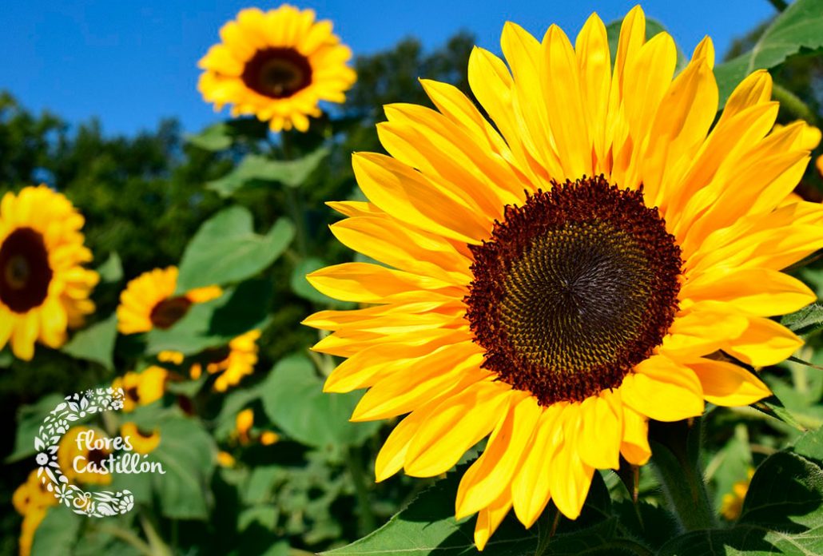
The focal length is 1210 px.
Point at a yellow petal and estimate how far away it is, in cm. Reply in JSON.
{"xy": [749, 290], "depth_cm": 55.4}
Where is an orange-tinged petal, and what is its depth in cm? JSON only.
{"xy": [498, 458], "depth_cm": 58.6}
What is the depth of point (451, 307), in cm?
63.7
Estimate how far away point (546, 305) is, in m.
0.630
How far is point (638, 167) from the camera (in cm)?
60.4
